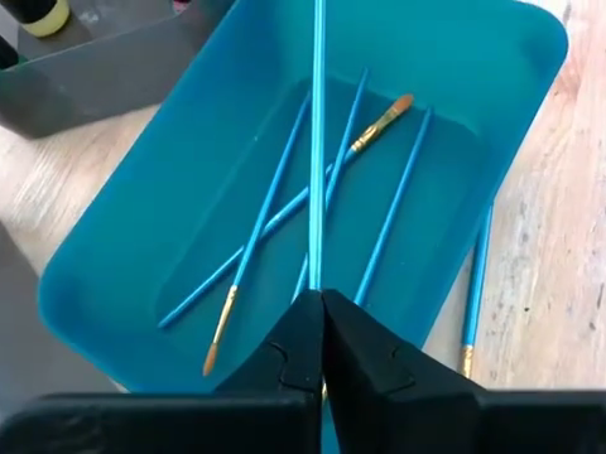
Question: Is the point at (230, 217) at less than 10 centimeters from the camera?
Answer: No.

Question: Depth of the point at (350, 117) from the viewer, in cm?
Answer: About 21.7 centimeters.

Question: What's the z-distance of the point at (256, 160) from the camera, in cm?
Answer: Maybe 22.1 centimeters.

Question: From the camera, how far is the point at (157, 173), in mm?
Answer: I'd say 172 millimeters.

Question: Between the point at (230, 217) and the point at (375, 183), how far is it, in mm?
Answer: That's roughly 76 millimeters.

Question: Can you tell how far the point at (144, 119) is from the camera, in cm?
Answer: Maybe 24.3 centimeters.

